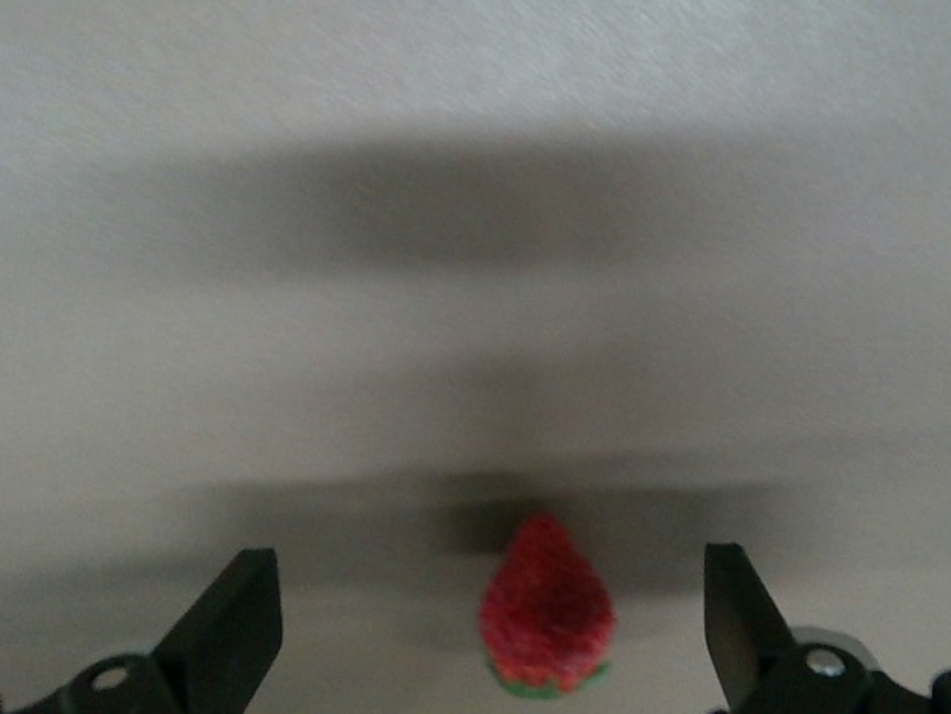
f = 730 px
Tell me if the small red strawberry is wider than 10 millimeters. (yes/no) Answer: Yes
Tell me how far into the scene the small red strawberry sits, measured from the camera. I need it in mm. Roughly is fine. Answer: About 157 millimeters
